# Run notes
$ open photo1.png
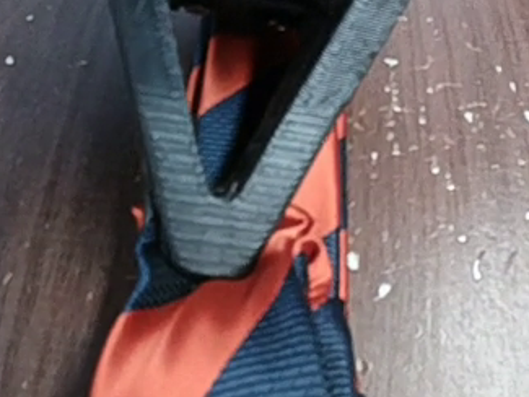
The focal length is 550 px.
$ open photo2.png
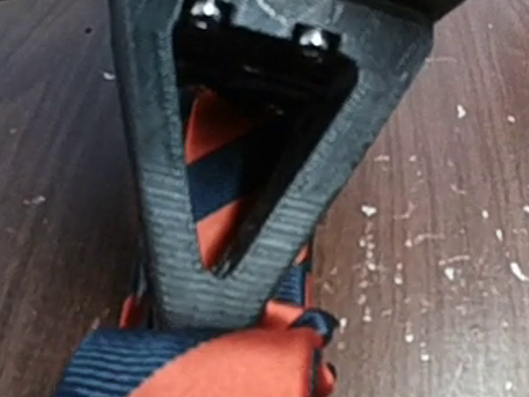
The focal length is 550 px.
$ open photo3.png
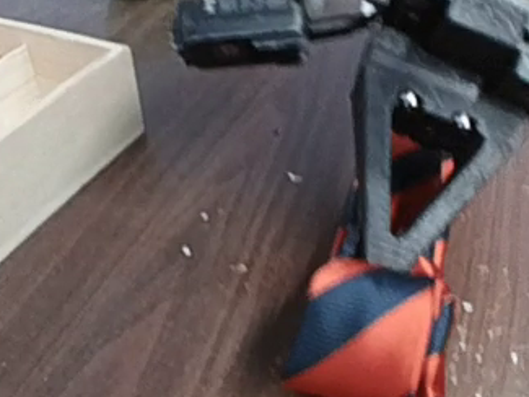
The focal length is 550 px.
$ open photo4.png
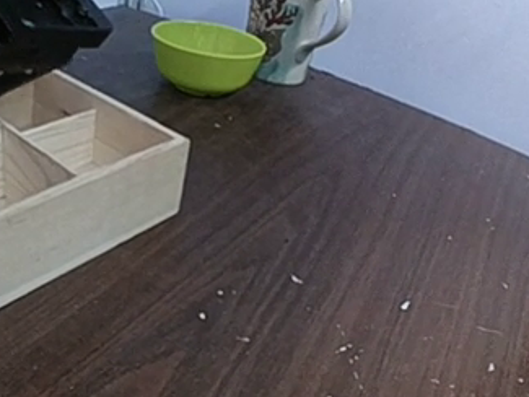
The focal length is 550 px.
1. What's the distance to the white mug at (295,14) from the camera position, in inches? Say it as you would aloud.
twenty-two inches
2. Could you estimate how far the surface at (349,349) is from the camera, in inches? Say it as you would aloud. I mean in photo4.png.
eleven inches
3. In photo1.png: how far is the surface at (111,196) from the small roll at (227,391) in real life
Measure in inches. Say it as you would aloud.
three inches
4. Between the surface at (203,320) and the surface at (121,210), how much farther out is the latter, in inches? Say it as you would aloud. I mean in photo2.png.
two inches
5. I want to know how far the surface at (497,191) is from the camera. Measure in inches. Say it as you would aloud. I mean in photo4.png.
nineteen inches
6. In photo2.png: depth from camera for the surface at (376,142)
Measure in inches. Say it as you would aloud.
seven inches
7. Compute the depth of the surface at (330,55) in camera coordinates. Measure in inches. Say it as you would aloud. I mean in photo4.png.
twenty-nine inches
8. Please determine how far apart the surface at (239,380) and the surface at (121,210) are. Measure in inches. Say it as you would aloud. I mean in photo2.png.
three inches
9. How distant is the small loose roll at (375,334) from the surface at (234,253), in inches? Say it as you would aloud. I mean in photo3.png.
four inches
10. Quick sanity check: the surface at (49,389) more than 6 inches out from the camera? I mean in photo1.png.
nope
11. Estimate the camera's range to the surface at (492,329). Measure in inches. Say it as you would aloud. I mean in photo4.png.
thirteen inches
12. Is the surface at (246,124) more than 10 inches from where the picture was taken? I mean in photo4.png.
yep
